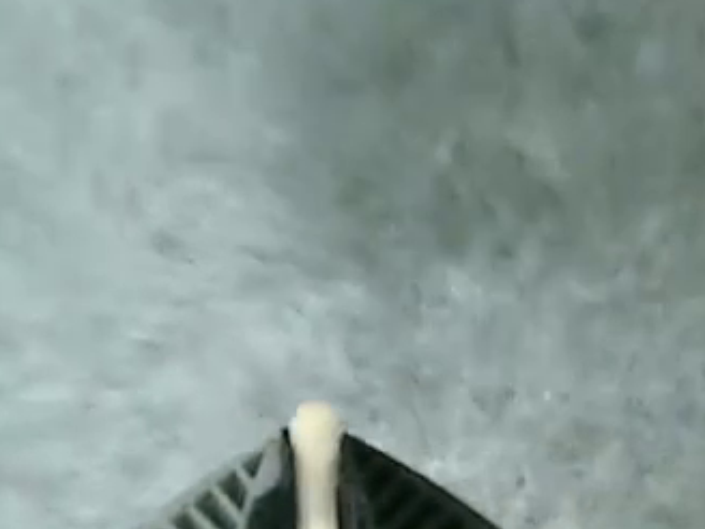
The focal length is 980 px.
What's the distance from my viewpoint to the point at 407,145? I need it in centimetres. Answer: 13.2 cm
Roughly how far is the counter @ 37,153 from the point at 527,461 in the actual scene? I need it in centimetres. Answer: 8.4 cm
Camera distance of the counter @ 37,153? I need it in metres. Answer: 0.140 m
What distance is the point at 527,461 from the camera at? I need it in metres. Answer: 0.147 m
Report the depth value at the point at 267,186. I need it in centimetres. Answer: 13.6 cm
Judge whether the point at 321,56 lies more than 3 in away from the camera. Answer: Yes
